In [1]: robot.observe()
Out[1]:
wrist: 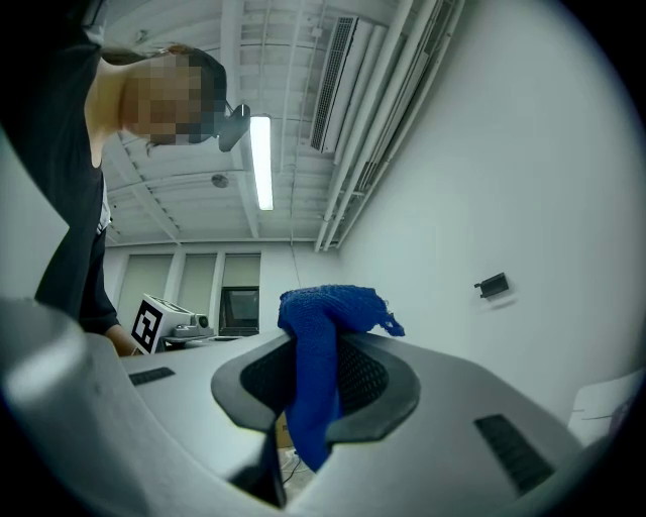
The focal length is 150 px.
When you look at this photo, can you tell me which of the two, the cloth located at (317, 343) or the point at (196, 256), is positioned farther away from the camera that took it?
point at (196, 256)
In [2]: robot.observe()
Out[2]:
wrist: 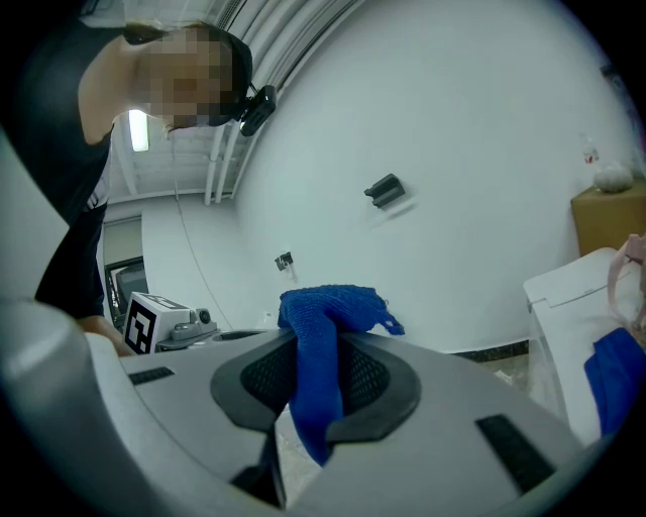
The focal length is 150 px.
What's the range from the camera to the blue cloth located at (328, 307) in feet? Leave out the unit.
0.3
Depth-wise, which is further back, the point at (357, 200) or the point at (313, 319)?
point at (357, 200)
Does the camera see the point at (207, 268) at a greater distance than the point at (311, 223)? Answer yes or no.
yes
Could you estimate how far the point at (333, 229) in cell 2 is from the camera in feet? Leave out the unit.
3.5
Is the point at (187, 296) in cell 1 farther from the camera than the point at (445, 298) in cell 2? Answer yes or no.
yes
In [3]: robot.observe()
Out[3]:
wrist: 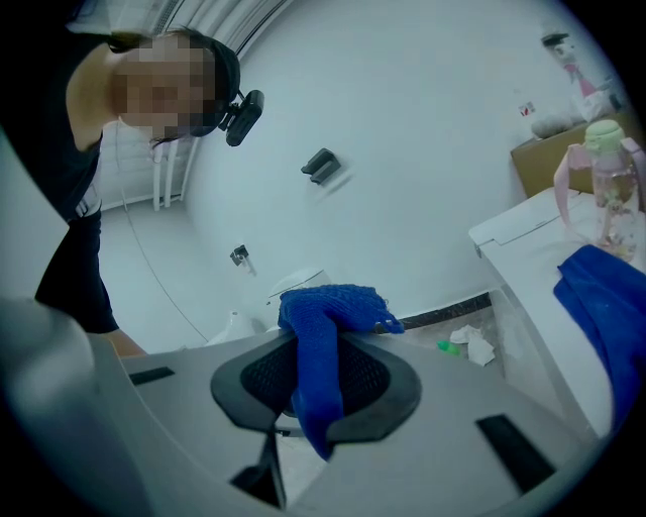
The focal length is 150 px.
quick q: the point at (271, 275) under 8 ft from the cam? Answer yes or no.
yes
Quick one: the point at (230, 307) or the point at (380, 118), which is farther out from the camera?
point at (230, 307)
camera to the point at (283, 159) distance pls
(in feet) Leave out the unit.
2.9
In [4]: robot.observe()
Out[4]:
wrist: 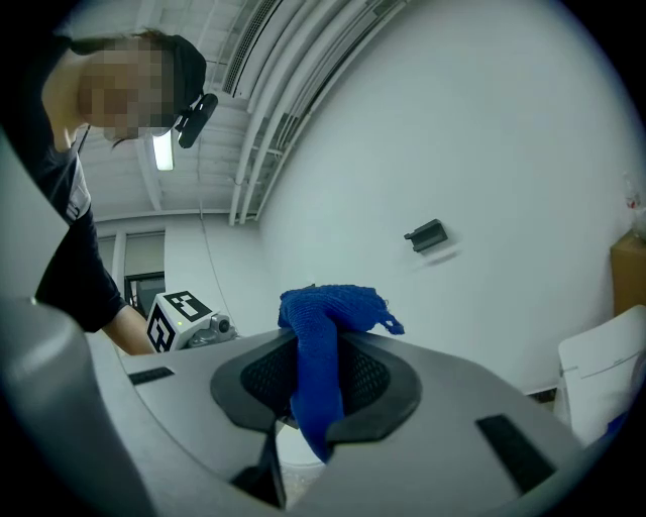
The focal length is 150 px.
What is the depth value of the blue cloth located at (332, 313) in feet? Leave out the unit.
0.3
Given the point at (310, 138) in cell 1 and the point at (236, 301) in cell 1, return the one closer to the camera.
point at (310, 138) in cell 1
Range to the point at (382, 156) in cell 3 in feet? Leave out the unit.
2.0
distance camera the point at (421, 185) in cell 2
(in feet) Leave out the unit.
2.0
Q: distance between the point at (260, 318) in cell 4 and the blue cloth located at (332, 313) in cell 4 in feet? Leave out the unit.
7.5
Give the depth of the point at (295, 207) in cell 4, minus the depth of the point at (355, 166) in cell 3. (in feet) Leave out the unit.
3.0
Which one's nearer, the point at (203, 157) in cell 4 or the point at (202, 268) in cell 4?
point at (203, 157) in cell 4
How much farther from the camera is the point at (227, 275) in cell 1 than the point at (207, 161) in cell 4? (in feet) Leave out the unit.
3.7
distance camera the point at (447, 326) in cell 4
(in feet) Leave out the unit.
2.0
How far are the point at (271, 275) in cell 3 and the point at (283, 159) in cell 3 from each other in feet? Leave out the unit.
3.1
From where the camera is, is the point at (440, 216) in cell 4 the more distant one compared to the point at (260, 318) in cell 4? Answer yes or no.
no
